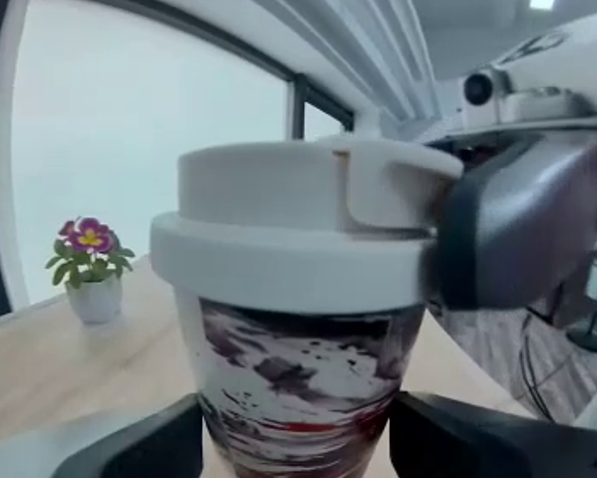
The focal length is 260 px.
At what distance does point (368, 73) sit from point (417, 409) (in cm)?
244.0

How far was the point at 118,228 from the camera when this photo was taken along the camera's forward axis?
0.93m

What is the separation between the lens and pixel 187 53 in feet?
3.46

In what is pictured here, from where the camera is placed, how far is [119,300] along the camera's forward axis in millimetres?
346

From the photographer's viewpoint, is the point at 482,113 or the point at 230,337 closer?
the point at 230,337

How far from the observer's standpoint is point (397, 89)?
87.92 inches

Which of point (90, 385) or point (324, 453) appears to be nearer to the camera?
point (324, 453)

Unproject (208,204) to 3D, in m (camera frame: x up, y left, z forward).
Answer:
(0.009, 0.022, 0.062)

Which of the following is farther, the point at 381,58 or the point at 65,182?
the point at 381,58

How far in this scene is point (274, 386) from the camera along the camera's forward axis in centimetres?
6.3

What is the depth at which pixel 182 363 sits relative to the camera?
25.4cm

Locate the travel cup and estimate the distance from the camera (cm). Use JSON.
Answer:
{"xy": [298, 388], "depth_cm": 6.3}

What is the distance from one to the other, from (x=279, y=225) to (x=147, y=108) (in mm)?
1234

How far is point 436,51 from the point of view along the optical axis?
105.84 inches

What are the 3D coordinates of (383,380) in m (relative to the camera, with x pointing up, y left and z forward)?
(-0.045, -0.028, 0.072)

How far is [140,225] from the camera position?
100.6 centimetres

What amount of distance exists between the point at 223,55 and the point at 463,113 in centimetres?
150.7

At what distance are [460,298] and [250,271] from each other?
4.2cm
